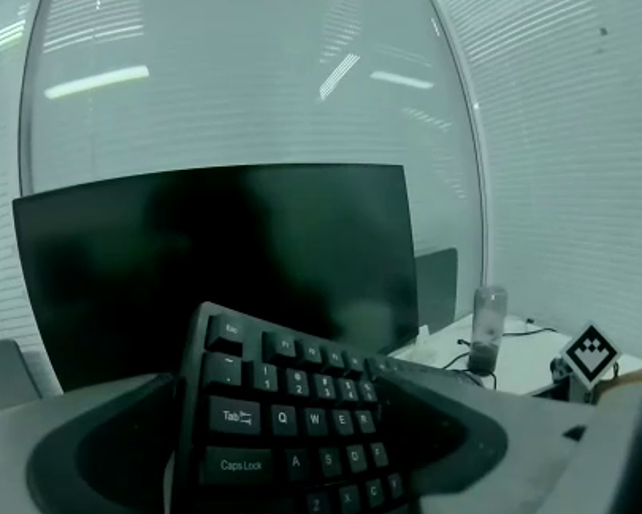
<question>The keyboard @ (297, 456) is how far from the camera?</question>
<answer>7.7cm</answer>
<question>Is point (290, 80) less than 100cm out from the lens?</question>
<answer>yep</answer>
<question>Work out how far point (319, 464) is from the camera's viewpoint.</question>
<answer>7.9cm</answer>
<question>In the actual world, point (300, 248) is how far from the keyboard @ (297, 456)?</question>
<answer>26.1cm</answer>
